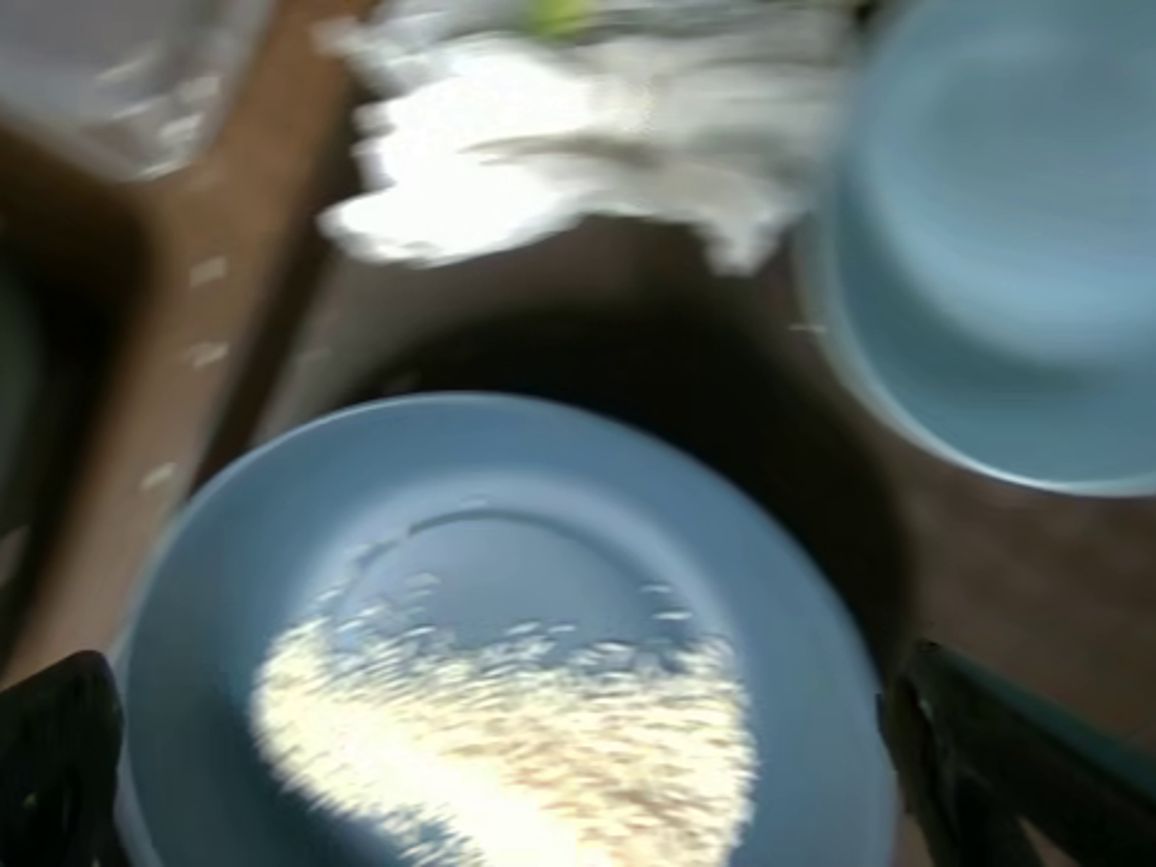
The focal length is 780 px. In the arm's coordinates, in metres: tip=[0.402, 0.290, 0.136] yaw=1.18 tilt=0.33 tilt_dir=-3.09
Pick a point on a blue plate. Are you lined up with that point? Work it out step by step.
Blue plate: pixel (506, 494)
Spot straight below the gripper: (564, 488)
Error right in the picture ≈ -0.017 m
Error up in the picture ≈ -0.003 m
Picture right, in the arm's axes = (cos(yaw), sin(yaw)) = (cos(1.18), sin(1.18)) = (0.381, 0.925)
Picture up, in the arm's axes = (-sin(yaw), cos(yaw)) = (-0.925, 0.381)
Move = error right × picture right + error up × picture up = -0.017 × (0.381, 0.925) + (-0.003) × (-0.925, 0.381) = (-0.004, -0.017) m
New position = tip + move = (0.402, 0.290) + (-0.004, -0.017) = (0.398, 0.273) m
Distance to move = √((-0.004)² + (-0.017)²) = 0.017 m
Lined up (within 0.02 m)? 0.017 < 0.02, so yes
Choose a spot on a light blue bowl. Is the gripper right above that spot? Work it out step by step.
Light blue bowl: pixel (1036, 244)
Spot straight below the gripper: (564, 488)
Error right in the picture ≈ 0.124 m
Error up in the picture ≈ 0.069 m
Picture right, in the arm's axes = (cos(yaw), sin(yaw)) = (cos(1.18), sin(1.18)) = (0.381, 0.925)
Picture up, in the arm's axes = (-sin(yaw), cos(yaw)) = (-0.925, 0.381)
Move = error right × picture right + error up × picture up = 0.124 × (0.381, 0.925) + 0.069 × (-0.925, 0.381) = (-0.017, 0.141) m
New position = tip + move = (0.402, 0.290) + (-0.017, 0.141) = (0.385, 0.431) m
Distance to move = √((-0.017)² + 0.141²) = 0.142 m
Lined up (within 0.02 m)? 0.142 ≥ 0.02, so no
